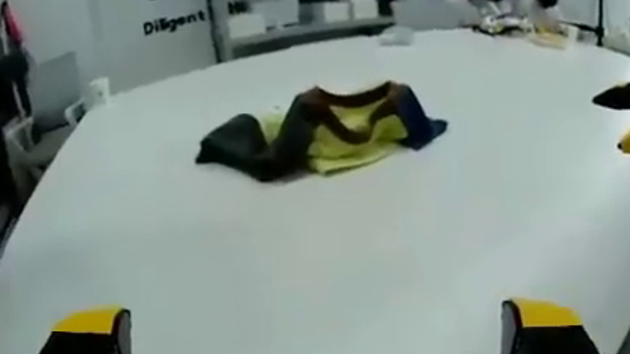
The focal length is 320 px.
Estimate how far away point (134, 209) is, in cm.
34.0
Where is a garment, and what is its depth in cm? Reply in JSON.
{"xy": [330, 132], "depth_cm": 38.1}
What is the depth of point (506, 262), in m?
0.225
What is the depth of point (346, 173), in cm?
37.2
